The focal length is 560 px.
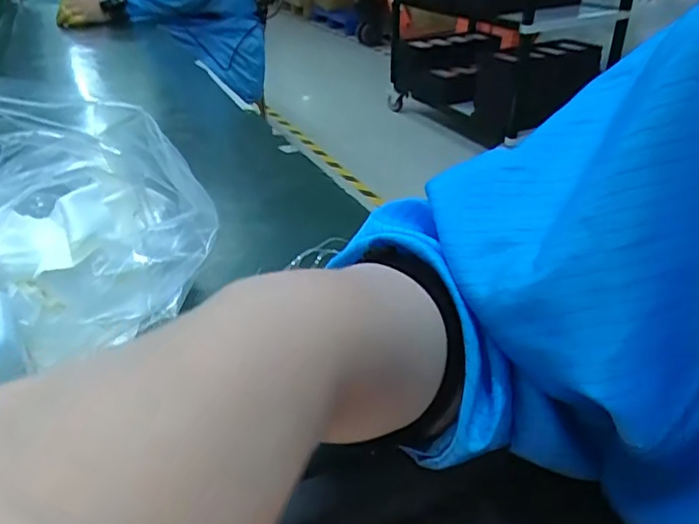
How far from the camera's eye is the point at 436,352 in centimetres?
21.3

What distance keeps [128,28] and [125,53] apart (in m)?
0.061

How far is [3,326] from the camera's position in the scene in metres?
0.260

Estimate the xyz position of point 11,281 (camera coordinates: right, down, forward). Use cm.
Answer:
(-19.9, 1.2, 32.6)

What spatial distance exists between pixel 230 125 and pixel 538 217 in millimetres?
599

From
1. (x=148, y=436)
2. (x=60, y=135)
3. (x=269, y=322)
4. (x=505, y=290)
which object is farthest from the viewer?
(x=60, y=135)

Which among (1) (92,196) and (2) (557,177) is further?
(1) (92,196)

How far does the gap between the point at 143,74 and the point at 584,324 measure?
1513mm

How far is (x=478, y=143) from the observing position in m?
2.758

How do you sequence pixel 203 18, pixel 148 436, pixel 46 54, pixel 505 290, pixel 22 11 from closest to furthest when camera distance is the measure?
pixel 148 436
pixel 505 290
pixel 203 18
pixel 22 11
pixel 46 54

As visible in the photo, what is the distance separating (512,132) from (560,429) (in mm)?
2369

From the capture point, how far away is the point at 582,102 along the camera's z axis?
22.7 cm

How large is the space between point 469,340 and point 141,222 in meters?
0.242

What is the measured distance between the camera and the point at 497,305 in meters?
0.199

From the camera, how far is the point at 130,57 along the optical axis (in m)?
1.420

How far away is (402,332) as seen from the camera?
214mm

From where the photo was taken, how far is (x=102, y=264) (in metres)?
0.346

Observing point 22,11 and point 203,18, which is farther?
point 22,11

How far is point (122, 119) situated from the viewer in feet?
1.140

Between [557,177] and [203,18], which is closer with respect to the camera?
[557,177]

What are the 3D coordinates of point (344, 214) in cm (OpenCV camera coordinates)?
(-0.5, -4.7, 56.1)

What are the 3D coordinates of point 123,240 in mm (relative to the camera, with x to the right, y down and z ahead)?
(-144, -14, 355)

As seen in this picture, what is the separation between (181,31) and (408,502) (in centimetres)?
138.0
